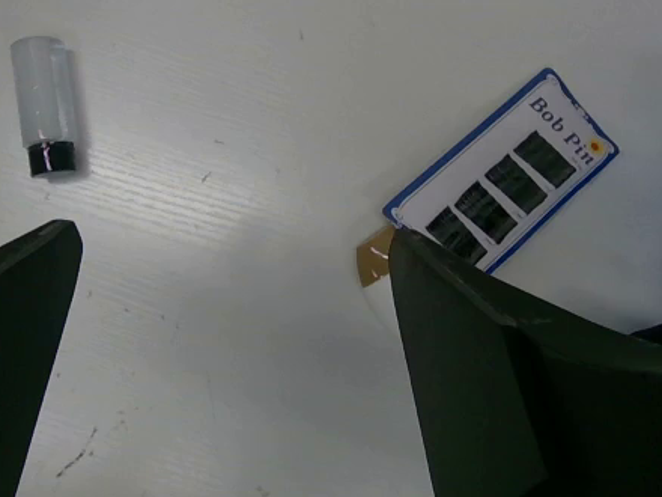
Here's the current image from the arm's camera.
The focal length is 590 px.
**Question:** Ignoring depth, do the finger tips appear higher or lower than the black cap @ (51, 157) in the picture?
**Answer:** The finger tips are lower in the picture.

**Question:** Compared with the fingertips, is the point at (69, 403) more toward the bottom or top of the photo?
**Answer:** The point at (69, 403) is nearer the bottom of the photo than the fingertips.

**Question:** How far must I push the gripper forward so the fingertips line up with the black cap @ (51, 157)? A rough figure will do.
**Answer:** Looks like 7 in.

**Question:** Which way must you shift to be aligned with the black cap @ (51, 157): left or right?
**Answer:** Left, judging by the image.

